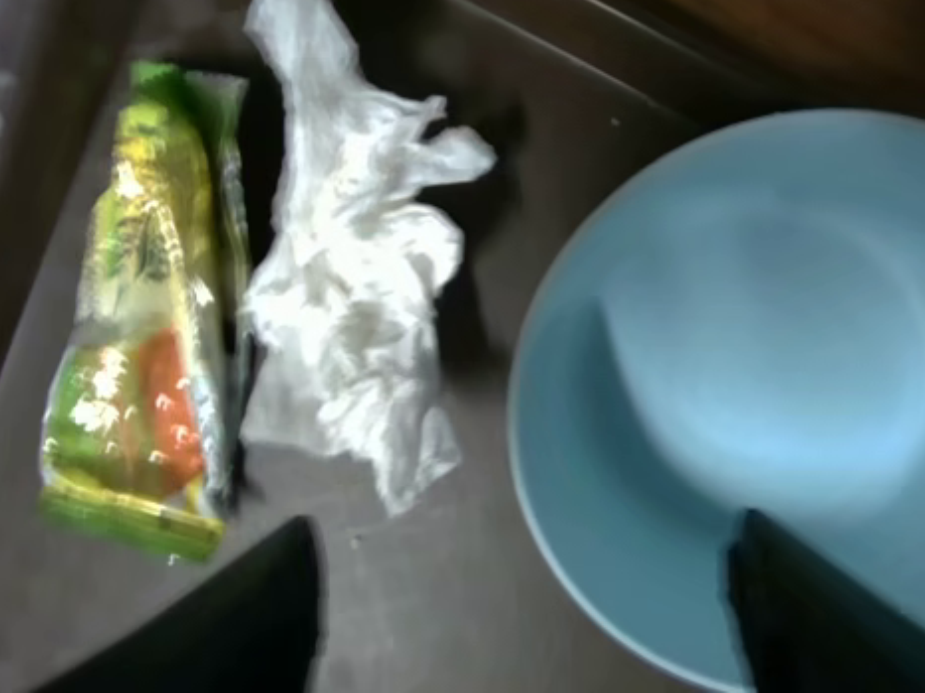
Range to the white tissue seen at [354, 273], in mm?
about 157mm

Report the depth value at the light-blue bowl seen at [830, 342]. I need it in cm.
about 16.9cm

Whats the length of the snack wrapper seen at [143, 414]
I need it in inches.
about 5.0in

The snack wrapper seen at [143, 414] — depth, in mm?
about 183mm

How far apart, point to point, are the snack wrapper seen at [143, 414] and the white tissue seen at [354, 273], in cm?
about 8.1cm

